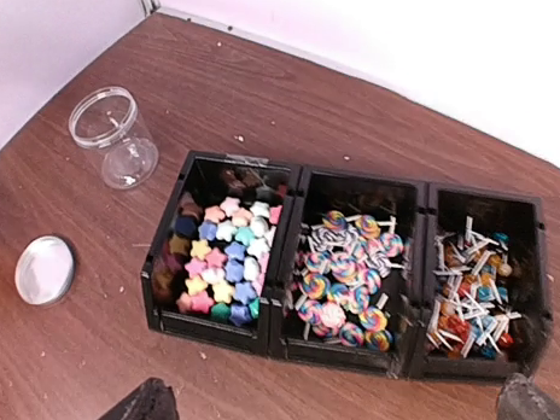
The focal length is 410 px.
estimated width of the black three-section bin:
17.9 centimetres
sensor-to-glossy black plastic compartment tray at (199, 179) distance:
41.7 centimetres
